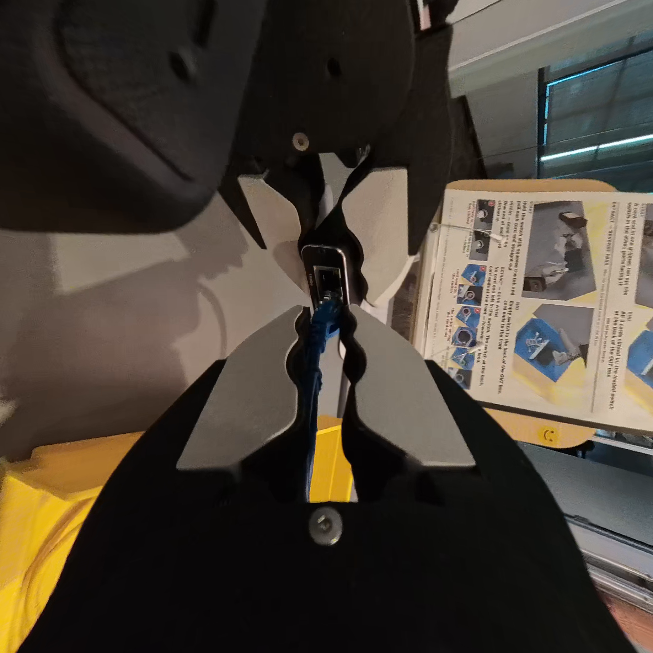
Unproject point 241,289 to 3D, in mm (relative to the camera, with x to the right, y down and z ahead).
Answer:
(-94, -42, 319)

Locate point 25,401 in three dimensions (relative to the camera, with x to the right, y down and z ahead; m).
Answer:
(-0.201, 0.050, 0.194)

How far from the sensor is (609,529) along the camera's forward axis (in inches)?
115.52

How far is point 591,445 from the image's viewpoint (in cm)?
369.8

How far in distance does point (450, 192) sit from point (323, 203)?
1.063 feet

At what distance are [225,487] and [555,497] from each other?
466.7 centimetres

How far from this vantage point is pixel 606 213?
34.8cm

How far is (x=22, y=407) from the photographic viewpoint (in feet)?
0.634

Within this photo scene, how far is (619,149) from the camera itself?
4.011 meters

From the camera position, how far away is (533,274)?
36.8 centimetres

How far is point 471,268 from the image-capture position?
0.387 metres

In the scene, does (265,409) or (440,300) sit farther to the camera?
(440,300)

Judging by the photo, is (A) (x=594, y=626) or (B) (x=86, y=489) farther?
(B) (x=86, y=489)

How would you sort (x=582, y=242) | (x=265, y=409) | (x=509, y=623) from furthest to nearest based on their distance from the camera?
1. (x=582, y=242)
2. (x=265, y=409)
3. (x=509, y=623)

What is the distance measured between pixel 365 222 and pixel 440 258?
0.312 meters

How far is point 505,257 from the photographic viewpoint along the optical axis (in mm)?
377

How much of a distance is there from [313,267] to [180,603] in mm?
119

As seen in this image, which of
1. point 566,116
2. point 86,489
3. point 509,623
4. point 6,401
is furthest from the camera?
point 566,116

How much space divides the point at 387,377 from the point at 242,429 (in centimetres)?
4.4

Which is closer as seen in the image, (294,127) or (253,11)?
(253,11)

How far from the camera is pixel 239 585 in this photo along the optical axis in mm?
44

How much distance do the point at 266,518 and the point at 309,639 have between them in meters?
0.017

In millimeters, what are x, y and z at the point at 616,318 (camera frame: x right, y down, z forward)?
(354, -10, 345)
